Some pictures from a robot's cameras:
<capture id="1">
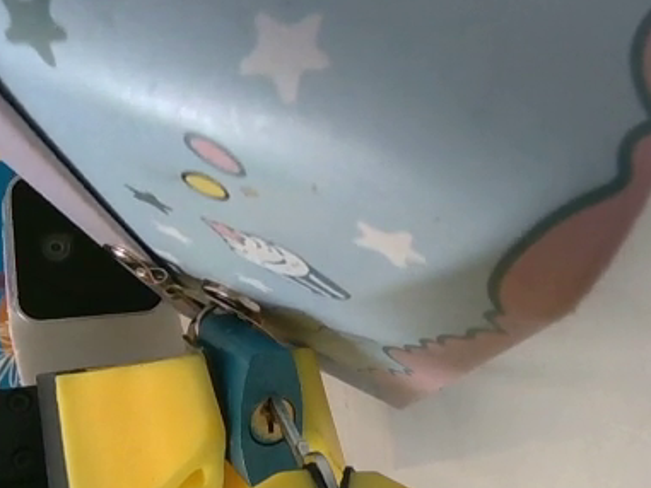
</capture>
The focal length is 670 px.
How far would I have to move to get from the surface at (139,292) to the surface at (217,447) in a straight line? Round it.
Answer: approximately 10 cm
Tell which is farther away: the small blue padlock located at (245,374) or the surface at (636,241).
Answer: the surface at (636,241)
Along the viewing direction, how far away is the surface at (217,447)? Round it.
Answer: approximately 11 cm
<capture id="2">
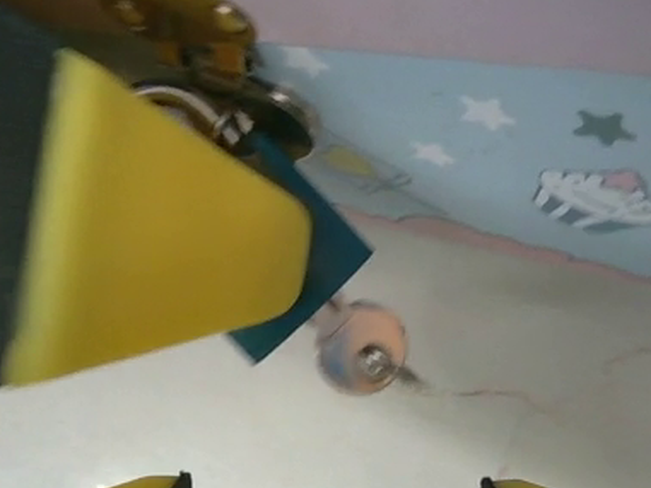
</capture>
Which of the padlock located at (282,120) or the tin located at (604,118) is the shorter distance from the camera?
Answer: the tin
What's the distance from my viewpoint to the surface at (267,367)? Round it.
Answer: approximately 18 cm
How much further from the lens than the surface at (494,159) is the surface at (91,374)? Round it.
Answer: approximately 11 cm
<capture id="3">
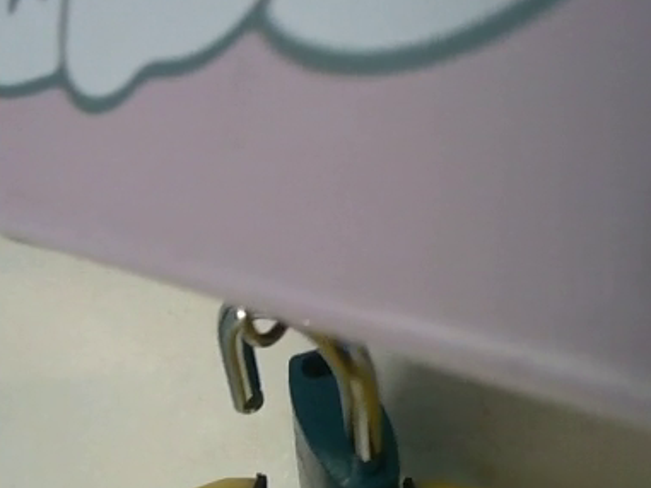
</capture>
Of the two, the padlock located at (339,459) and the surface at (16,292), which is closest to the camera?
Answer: the padlock located at (339,459)
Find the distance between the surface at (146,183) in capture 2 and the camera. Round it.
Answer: approximately 7 cm
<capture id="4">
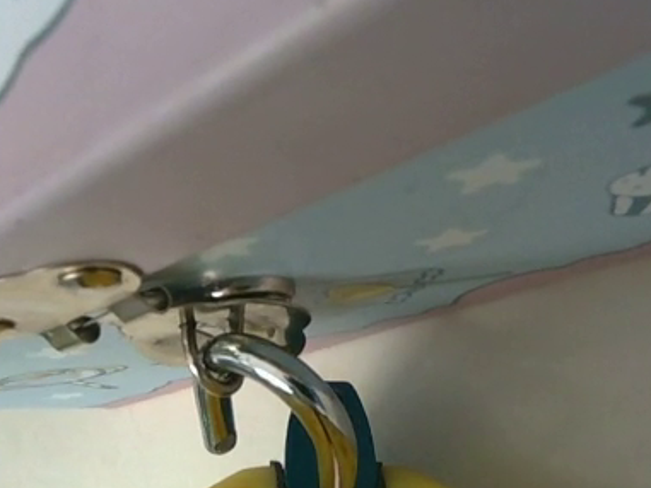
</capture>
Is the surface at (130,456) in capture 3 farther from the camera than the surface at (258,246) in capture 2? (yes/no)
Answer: yes
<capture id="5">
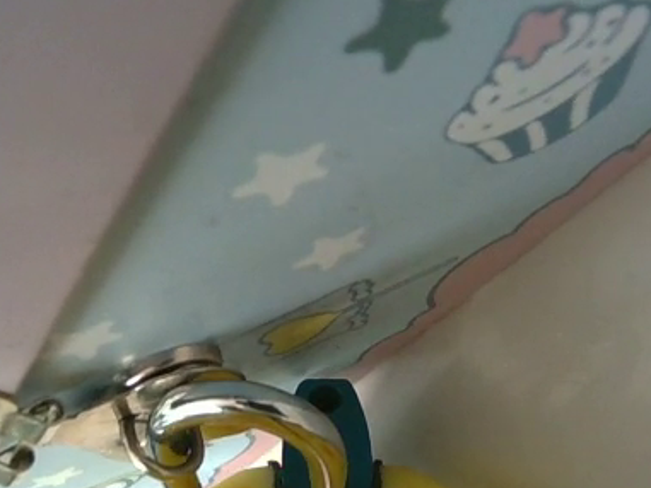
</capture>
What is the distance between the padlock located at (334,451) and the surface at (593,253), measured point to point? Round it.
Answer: approximately 4 cm
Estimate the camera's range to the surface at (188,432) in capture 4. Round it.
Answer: approximately 14 cm
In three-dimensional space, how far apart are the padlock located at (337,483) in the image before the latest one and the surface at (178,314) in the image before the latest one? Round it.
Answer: approximately 3 cm
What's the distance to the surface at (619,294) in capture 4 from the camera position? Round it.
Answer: approximately 9 cm
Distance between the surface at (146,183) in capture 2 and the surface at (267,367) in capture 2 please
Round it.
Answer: approximately 11 cm
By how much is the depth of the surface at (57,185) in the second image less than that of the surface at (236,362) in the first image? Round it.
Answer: 4 cm
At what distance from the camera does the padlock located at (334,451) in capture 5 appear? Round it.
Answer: approximately 8 cm
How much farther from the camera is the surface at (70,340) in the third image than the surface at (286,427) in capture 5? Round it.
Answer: 10 cm
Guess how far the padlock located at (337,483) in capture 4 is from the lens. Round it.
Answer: approximately 8 cm
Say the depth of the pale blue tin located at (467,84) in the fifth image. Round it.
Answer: approximately 6 cm
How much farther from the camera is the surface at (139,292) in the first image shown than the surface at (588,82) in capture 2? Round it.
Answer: 13 cm
